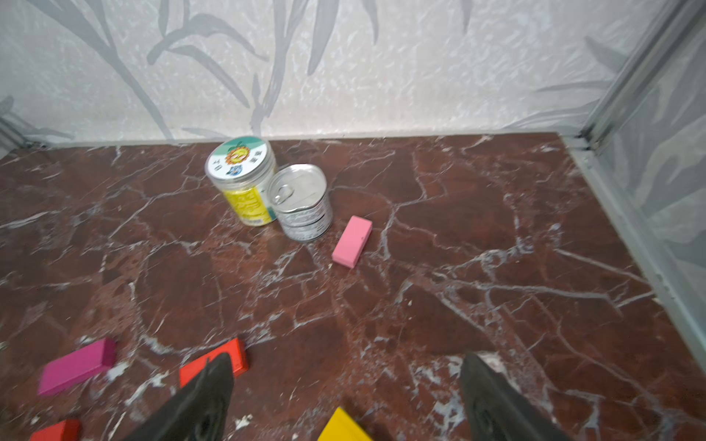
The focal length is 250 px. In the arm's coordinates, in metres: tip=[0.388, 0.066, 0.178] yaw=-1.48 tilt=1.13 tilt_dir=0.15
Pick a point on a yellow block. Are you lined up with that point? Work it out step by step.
Yellow block: pixel (346, 427)
Where the gripper would land if lowered straight down: (369, 402)
Gap right in the image ≈ -0.020 m
Gap up in the image ≈ -0.017 m
Image right, in the arm's axes = (cos(yaw), sin(yaw)) = (cos(-1.48), sin(-1.48)) = (0.091, -0.996)
Image up, in the arm's axes = (-sin(yaw), cos(yaw)) = (0.996, 0.091)
Move = gap right × image right + gap up × image up = -0.020 × (0.091, -0.996) + (-0.017) × (0.996, 0.091) = (-0.019, 0.018) m
New position = tip + move = (0.388, 0.066) + (-0.019, 0.018) = (0.369, 0.084) m
Length of the move = √((-0.019)² + 0.018²) = 0.026 m
Lined up (within 0.02 m)? 0.026 ≥ 0.02, so no
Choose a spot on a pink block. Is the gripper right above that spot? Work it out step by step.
Pink block: pixel (92, 360)
Where the gripper would land if lowered straight down: (369, 402)
Gap right in the image ≈ -0.291 m
Gap up in the image ≈ 0.034 m
Image right, in the arm's axes = (cos(yaw), sin(yaw)) = (cos(-1.48), sin(-1.48)) = (0.091, -0.996)
Image up, in the arm's axes = (-sin(yaw), cos(yaw)) = (0.996, 0.091)
Move = gap right × image right + gap up × image up = -0.291 × (0.091, -0.996) + 0.034 × (0.996, 0.091) = (0.007, 0.293) m
New position = tip + move = (0.388, 0.066) + (0.007, 0.293) = (0.395, 0.359) m
Length of the move = √(0.007² + 0.293²) = 0.293 m
Lined up (within 0.02 m)? 0.293 ≥ 0.02, so no
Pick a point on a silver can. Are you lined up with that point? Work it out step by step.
Silver can: pixel (298, 187)
Where the gripper would land if lowered straight down: (369, 402)
Gap right in the image ≈ -0.074 m
Gap up in the image ≈ 0.201 m
Image right, in the arm's axes = (cos(yaw), sin(yaw)) = (cos(-1.48), sin(-1.48)) = (0.091, -0.996)
Image up, in the arm's axes = (-sin(yaw), cos(yaw)) = (0.996, 0.091)
Move = gap right × image right + gap up × image up = -0.074 × (0.091, -0.996) + 0.201 × (0.996, 0.091) = (0.193, 0.092) m
New position = tip + move = (0.388, 0.066) + (0.193, 0.092) = (0.581, 0.158) m
Length of the move = √(0.193² + 0.092²) = 0.214 m
Lined up (within 0.02 m)? 0.214 ≥ 0.02, so no
